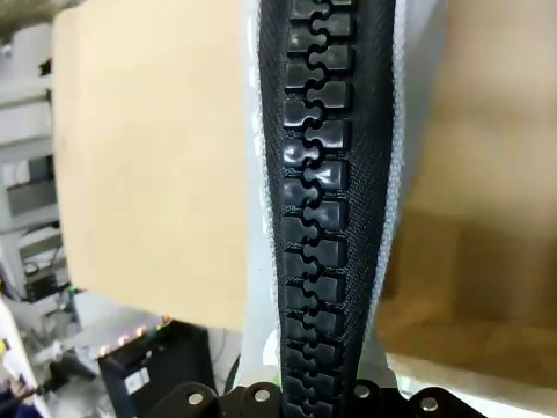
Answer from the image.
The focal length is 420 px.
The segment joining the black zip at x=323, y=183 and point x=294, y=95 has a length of 0.017m.
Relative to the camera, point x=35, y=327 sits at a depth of 1.754m.
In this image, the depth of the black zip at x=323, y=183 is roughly 0.076m.
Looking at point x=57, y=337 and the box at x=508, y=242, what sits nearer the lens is the box at x=508, y=242.
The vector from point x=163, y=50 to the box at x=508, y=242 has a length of 0.241m.
